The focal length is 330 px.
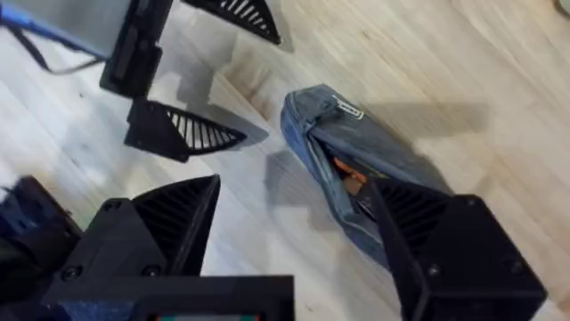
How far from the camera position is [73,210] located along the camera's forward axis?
1.455 ft

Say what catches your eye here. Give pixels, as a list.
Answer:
- orange pen (354,173)
- bag (356,147)

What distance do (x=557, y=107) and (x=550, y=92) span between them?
1.7 centimetres

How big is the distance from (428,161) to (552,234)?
146 mm

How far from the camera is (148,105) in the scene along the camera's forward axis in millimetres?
265

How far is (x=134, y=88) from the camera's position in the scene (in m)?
0.262

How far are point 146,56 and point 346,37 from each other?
0.211m

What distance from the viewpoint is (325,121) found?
0.294m

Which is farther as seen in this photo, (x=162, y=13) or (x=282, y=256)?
(x=282, y=256)

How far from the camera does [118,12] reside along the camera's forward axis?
9.20 inches

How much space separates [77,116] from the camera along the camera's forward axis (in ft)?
1.403

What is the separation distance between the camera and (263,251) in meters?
0.401

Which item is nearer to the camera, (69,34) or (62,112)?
(69,34)

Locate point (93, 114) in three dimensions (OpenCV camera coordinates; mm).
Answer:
(-255, -54, 423)

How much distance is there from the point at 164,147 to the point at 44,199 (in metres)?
0.291

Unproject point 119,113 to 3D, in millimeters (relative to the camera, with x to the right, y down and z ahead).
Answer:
(-216, -54, 417)

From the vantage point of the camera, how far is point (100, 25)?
224 mm

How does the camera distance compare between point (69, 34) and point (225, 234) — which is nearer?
point (69, 34)
